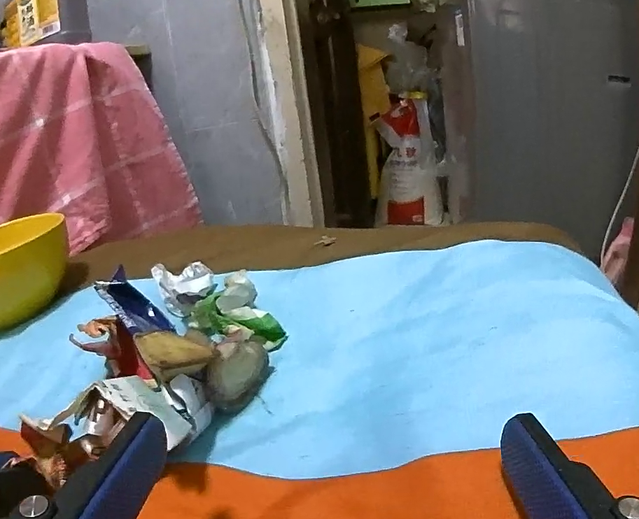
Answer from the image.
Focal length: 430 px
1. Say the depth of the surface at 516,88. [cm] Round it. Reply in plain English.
The camera is separated from the surface at 516,88 by 89 centimeters.
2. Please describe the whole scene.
A pile of crumpled wrappers and food scraps sits on the left of a blue and orange cloth, near a yellow bowl. Behind it are a pink checked cloth, a grey wall and an open storage space holding a red and white bag. Two dark gripper fingers show at the bottom of the view.
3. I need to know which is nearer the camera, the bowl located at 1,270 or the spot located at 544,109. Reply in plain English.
Depth-wise, of the bowl located at 1,270 and the spot located at 544,109, the nearer is the bowl.
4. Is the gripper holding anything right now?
No, its jaws are open with nothing held between them.
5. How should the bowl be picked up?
Grip it by its rim.
